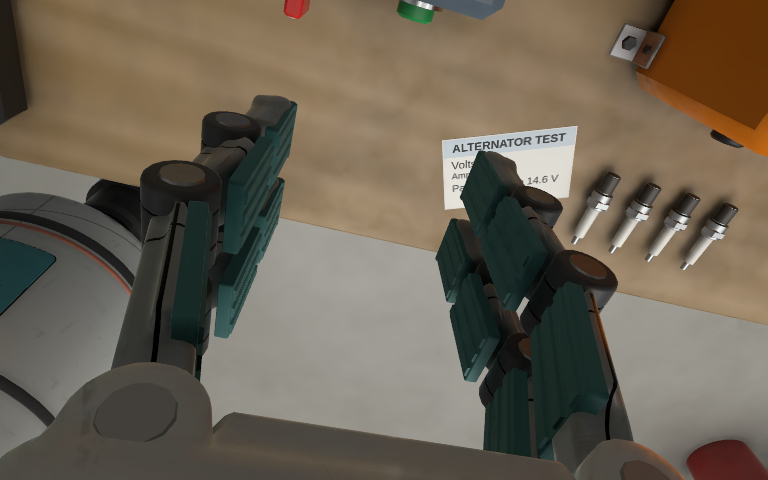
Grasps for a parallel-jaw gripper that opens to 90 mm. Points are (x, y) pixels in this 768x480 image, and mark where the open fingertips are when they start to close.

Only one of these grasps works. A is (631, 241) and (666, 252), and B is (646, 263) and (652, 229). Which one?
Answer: A

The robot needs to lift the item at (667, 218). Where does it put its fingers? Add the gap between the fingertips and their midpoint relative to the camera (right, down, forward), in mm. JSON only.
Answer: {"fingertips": [[644, 215], [677, 239]], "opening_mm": 54, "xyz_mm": [295, -13, 482]}

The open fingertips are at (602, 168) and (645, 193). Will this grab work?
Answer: No

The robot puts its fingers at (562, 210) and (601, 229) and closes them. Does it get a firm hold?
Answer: Yes

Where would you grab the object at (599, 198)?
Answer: [[569, 197], [606, 213]]

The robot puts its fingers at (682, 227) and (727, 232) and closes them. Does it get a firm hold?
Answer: Yes

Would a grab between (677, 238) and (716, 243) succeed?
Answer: Yes

